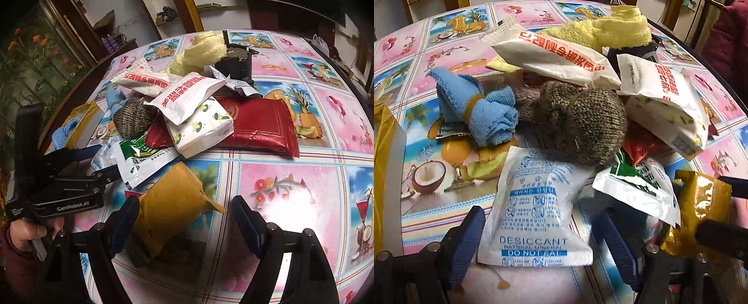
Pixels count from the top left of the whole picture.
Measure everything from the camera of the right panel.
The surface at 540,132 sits 155 mm from the camera.
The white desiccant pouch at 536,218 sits 99 mm from the camera.
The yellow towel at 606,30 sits 158 mm from the camera.
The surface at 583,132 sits 102 mm from the camera.
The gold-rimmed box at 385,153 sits 94 mm from the camera.
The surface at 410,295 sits 70 mm from the camera.
